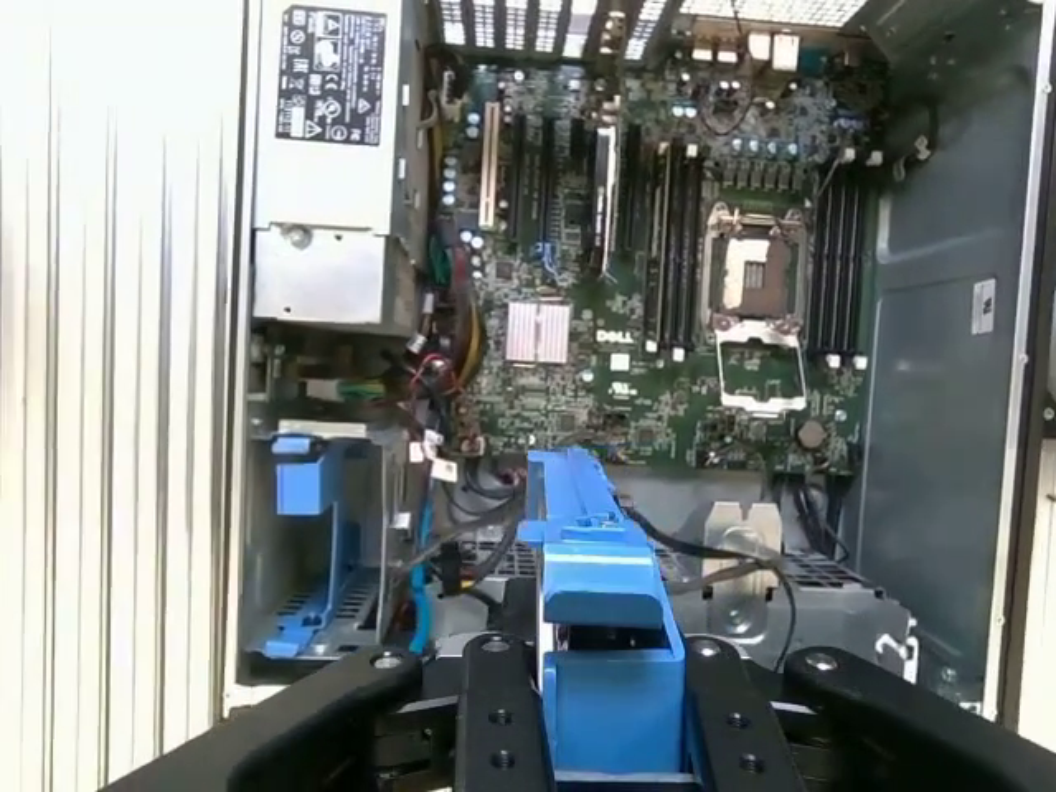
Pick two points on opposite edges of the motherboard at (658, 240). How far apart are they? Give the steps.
Real size ≈ 29.0 cm
Endpoints: (651, 465), (664, 68)
Size in the image = √((664 - 651)² + (465 - 68)²) = 397 px
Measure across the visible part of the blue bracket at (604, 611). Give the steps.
Real size ≈ 2.0 cm
Endpoints: (545, 620), (668, 602)
Size in the image = √((668 - 545)² + (620 - 602)²) = 124 px
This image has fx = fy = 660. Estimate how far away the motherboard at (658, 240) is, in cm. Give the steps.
Depth = focal length · real size / size in the image = 660 · 29.0 / 397 = 48.2 cm
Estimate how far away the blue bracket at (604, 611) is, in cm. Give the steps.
Depth = focal length · real size / size in the image = 660 · 2.0 / 124 = 10.6 cm
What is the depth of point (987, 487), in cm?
35.6
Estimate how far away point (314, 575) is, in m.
0.427
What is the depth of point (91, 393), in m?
0.491
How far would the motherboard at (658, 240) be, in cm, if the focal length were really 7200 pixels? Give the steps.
Depth = focal length · real size / size in the image = 7200 · 29.0 / 397 = 525.9 cm
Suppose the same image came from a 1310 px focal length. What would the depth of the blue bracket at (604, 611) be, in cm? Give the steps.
Depth = focal length · real size / size in the image = 1310 · 2.0 / 124 = 21.1 cm
